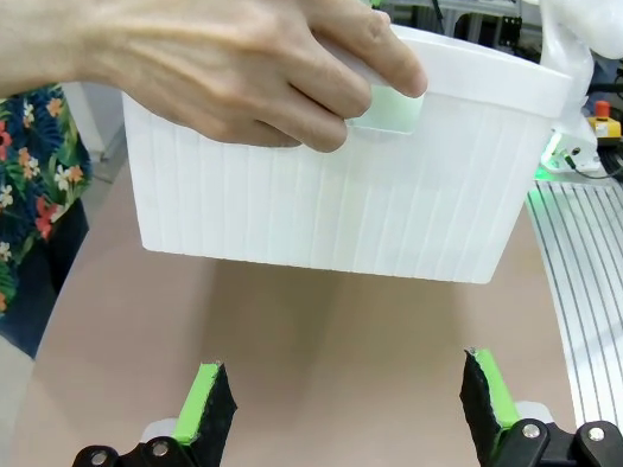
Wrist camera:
- Say the depth of the basket at [325, 209]. Roughly is fine. Answer in a sentence.
- I'd say 27 centimeters.
- Report the depth value at the surface at [69, 10]. Roughly is fine. Tell me briefly.
- Roughly 14 centimeters from the viewpoint.
- What's the camera depth reading for the surface at [36, 44]? Roughly is fine. Tell me briefly.
- Looks like 14 centimeters.
